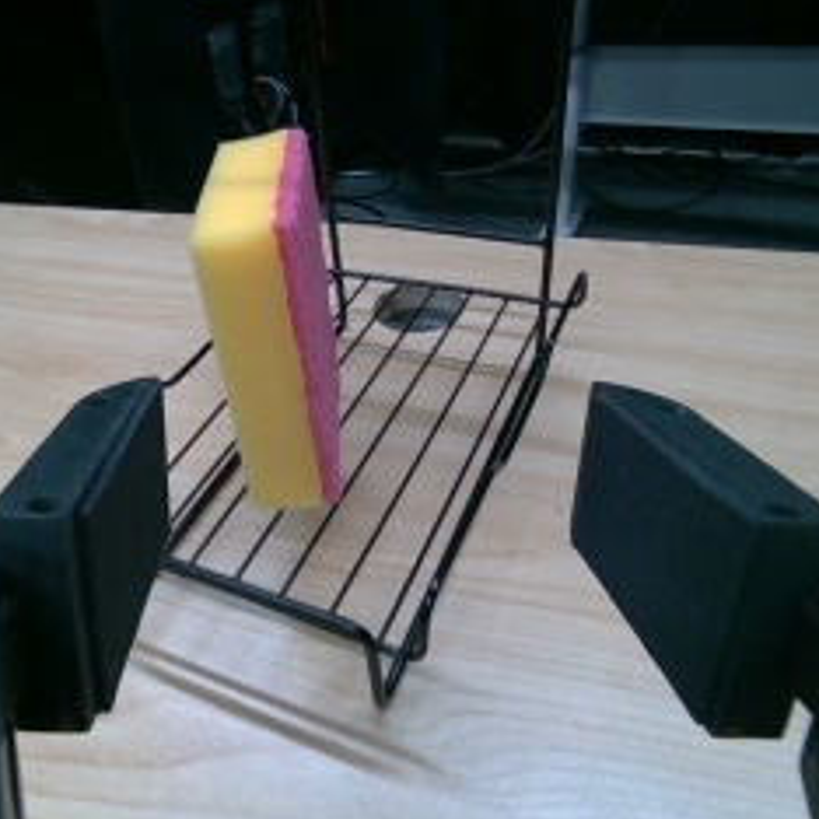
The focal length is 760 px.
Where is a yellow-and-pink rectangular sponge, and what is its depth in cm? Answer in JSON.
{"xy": [271, 323], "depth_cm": 21.7}
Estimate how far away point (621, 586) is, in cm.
9.0
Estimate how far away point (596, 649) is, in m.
0.250
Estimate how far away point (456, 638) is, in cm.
26.0
